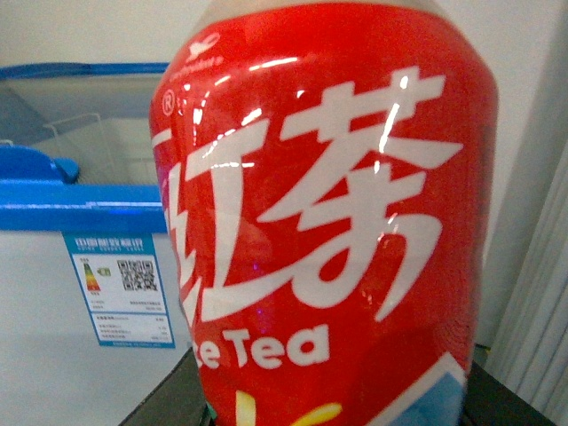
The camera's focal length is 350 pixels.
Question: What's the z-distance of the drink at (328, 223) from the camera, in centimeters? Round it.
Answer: 6 cm, roughly.

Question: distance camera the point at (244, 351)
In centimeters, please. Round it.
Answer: I'd say 6 cm.

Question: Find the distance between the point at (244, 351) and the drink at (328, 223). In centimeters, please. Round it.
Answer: I'd say 3 cm.

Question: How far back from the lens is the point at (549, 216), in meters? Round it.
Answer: The point at (549, 216) sits about 0.61 m away.

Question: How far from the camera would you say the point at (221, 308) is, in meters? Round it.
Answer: Roughly 0.06 m from the viewpoint.

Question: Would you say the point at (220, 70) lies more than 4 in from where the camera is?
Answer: No.

